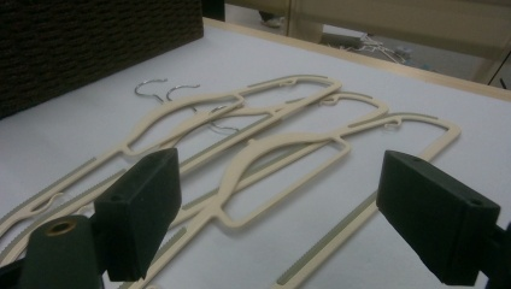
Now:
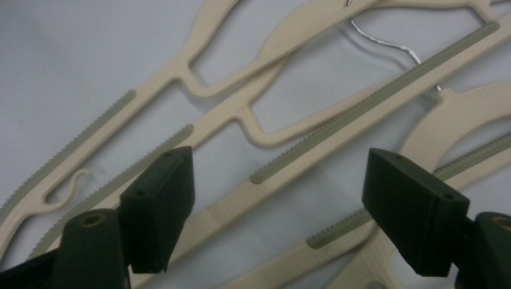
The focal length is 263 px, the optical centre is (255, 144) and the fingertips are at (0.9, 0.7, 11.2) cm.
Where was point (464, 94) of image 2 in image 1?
[259, 141]
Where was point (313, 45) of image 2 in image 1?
[195, 133]
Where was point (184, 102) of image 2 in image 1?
[123, 162]
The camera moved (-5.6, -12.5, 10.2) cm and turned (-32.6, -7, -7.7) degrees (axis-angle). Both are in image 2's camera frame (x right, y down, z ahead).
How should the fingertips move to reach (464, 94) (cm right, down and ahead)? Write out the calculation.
Match in image 1: (259, 141)
Lens distortion: small
Corrected for the turn = (259, 141) rotated by (32.6, 7, 7.7) degrees = (308, -26)
Parallax in x = 308 - 464 = -156 px
Pixels from centre = 308 - 255 = 53 px
Depth = (focal length × move right - pixels from centre × move ahead) / parallax = (263 × (-5.6) - 53 × 10.2) / (-156) = (-1472.8 - 540.6) / (-156) = -2013.4 / (-156) = 12.9 cm
Right of the camera ≈ 10.4 cm
Down from the camera ≈ -2.5 cm
Offset = (right, down, depth) - fingertips = (10.4, -2.5, 12.9) - (0.9, 0.7, 11.2) = (9.5, -3.2, 1.7) cm
If I closed now, would that point be between the fingertips? no
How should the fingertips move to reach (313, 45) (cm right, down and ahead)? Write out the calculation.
Match in image 1: (195, 133)
Lens distortion: small
Corrected for the turn = (195, 133) rotated by (32.6, 7, 7.7) degrees = (233, -46)
Parallax in y = -46 - 45 = -91 px
Pixels from centre = -46 - 144 = -190 px
Depth = (focal length × move down - pixels from centre × move ahead) / parallax = (263 × (-12.5) - (-190) × 10.2) / (-91) = (-3287.5 - (-1938)) / (-91) = -1349.5 / (-91) = 14.8 cm
Right of the camera = (x - centre x) × depth / focal length = (313 - 255) × 14.8 / 263 = 3.3 cm
Down from the camera = (y - centre y) × depth / focal length = (45 - 144) × 14.8 / 263 = -5.6 cm
Offset = (right, down, depth) - fingertips = (3.3, -5.6, 14.8) - (0.9, 0.7, 11.2) = (2.4, -6.3, 3.6) cm
If I closed now, would that point be between the fingertips? no
